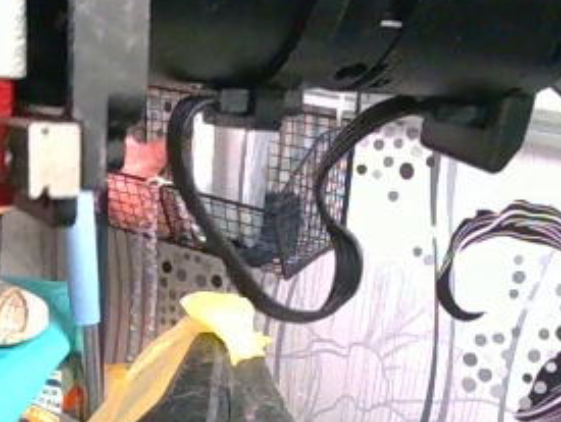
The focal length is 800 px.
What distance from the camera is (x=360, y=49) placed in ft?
0.44

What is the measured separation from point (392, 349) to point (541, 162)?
0.25 metres

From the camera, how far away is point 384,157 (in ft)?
2.58

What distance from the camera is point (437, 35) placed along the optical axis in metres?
0.14

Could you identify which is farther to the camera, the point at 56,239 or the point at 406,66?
the point at 56,239

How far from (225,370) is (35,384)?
1.627ft

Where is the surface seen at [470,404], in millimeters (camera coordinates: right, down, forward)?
(192, 197, 803)

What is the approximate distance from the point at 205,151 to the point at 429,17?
57.1cm

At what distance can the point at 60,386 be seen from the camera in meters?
0.61

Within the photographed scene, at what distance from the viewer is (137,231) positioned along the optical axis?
2.395 ft

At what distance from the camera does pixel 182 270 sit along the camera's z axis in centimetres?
84.5

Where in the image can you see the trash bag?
(133, 392)

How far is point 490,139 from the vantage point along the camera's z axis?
168 millimetres

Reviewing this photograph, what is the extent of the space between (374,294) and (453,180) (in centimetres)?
14.8

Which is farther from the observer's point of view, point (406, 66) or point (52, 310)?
point (52, 310)

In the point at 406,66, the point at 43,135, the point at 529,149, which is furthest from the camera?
the point at 529,149

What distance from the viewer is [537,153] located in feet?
2.35

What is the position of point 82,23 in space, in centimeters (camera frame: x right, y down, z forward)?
(-2.7, -2.5, 10.7)
